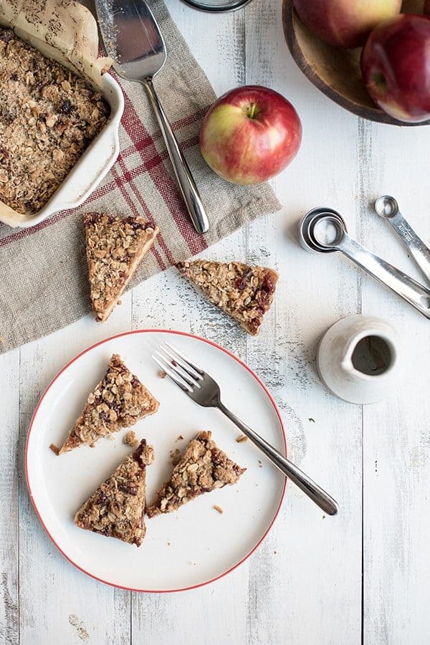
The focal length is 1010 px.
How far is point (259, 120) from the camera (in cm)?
75.7
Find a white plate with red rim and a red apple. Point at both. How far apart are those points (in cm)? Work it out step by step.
White plate with red rim: at (178, 416), depth ≈ 81.7 cm
Red apple: at (250, 135), depth ≈ 75.1 cm
Difference in the image plane ≈ 22.3 cm
Depth difference = 81.7 − 75.1 = 6.6 cm
Straight-line distance = √(difference in the image plane² + depth difference²) = √(22.3² + 6.6²) = 23.3 cm
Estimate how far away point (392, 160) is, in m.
0.829
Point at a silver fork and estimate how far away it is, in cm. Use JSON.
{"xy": [213, 400], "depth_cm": 80.9}
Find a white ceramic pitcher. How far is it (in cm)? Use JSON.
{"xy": [359, 358], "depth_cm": 78.9}
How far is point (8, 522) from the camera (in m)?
0.819
